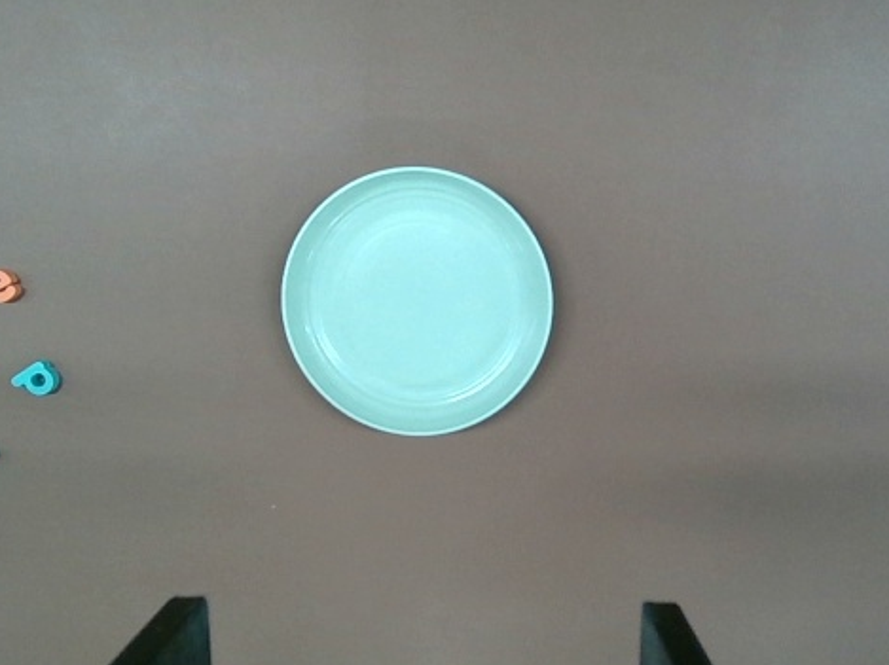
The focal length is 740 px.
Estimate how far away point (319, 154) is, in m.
0.543
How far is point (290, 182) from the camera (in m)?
0.548
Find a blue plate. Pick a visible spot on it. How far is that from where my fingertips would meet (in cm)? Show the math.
Where the fingertips would meet: at (432, 618), depth ≈ 16.4 cm
Blue plate: at (414, 281), depth ≈ 55.4 cm
Forward = object depth - fingertip depth = 55.4 - 16.4 = 39.0 cm
Right of the fingertips ≈ -3.9 cm
Down from the fingertips ≈ -11.3 cm
Distance = √(forward² + right² + down²) = √(39.0² + (-3.9)² + (-11.3)²) = 40.8 cm
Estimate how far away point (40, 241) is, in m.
0.562
